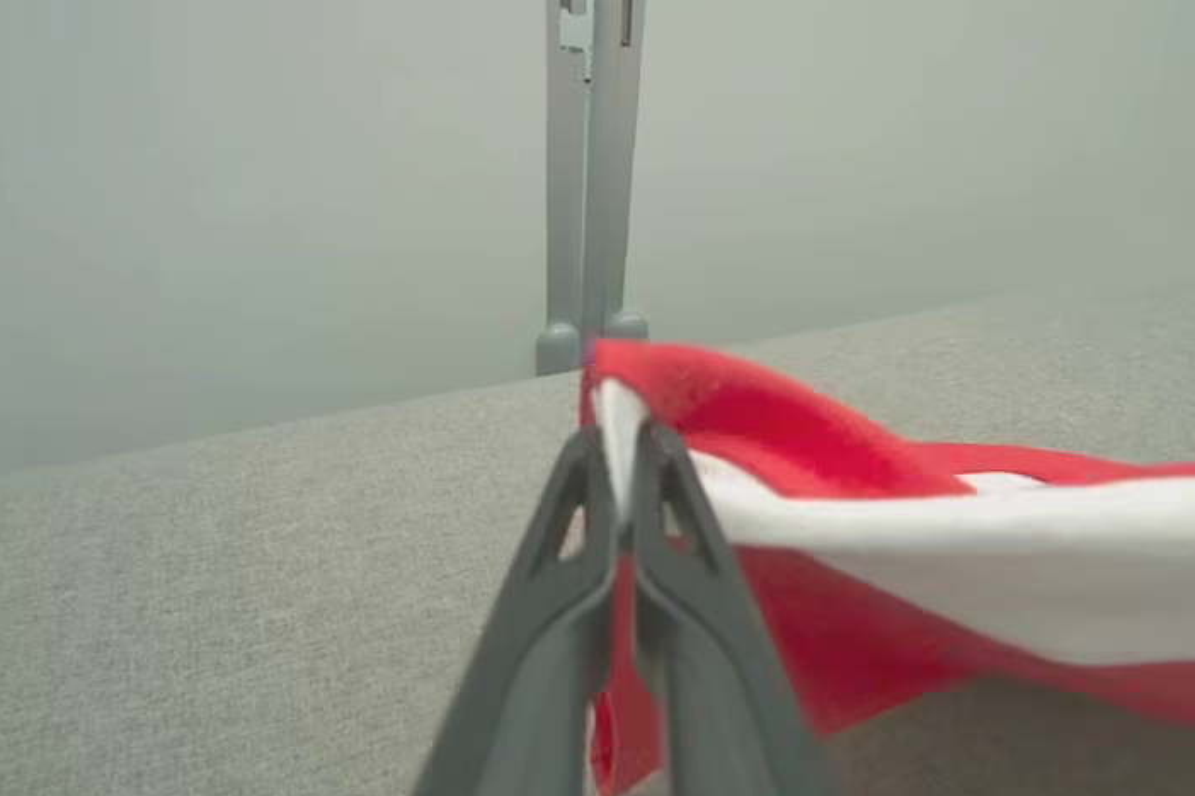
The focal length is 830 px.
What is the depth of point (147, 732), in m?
0.231
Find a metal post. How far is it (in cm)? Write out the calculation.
Location: (608, 77)
Edges: (547, 97), (639, 99)
Span in the image = √((639 − 547)² + (99 − 97)²) = 92 px
Real span ≈ 7.3 cm
Depth = focal length × real span ÷ span in the image = 830 × 7.3 ÷ 92 = 65.9 cm
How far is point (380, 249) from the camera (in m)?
0.635
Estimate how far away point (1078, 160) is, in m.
0.854
